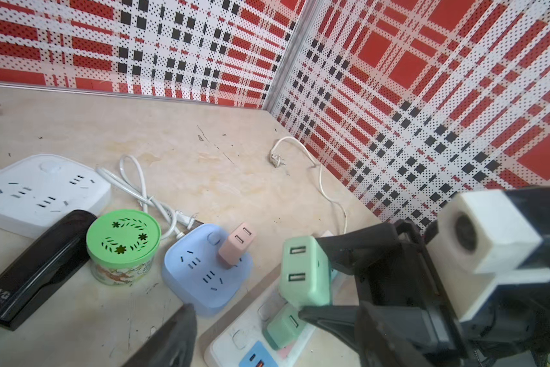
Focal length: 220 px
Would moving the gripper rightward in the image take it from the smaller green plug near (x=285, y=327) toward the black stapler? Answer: No.
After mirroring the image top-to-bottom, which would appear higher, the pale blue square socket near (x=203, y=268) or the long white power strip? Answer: The long white power strip.
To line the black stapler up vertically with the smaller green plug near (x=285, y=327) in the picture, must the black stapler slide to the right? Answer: Yes.
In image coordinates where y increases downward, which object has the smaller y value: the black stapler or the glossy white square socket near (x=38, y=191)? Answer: The glossy white square socket.
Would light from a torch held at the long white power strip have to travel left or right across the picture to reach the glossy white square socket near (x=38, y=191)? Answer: Left.
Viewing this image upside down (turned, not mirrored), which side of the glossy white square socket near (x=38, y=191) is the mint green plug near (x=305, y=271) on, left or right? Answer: Left.
